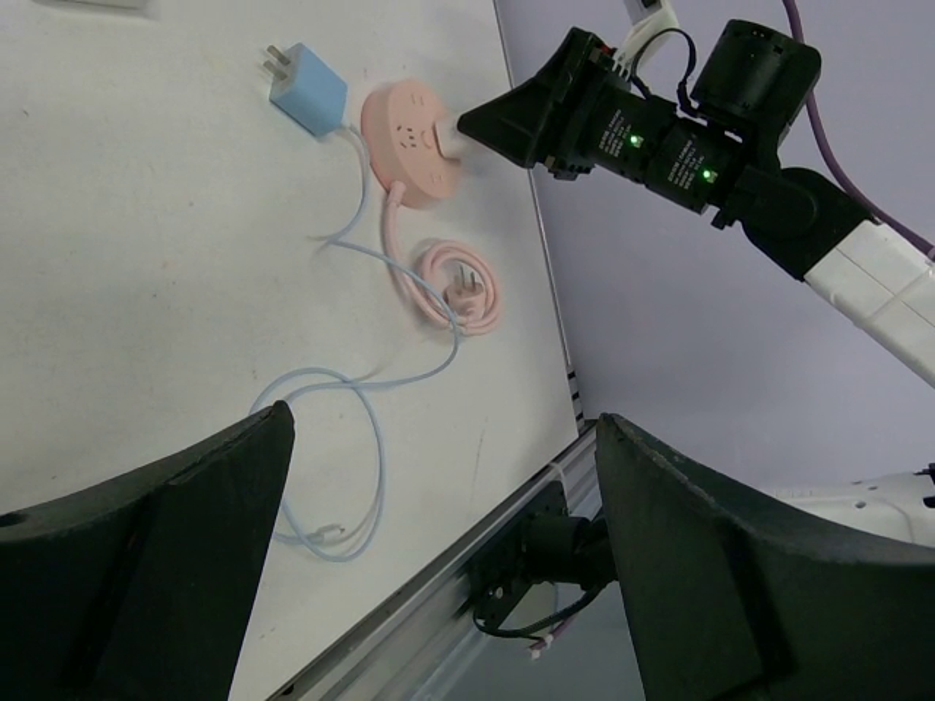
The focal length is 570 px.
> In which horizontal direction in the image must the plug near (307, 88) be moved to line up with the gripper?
Right.
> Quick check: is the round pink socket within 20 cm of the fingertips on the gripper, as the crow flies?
No.
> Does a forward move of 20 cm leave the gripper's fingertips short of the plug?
Yes.
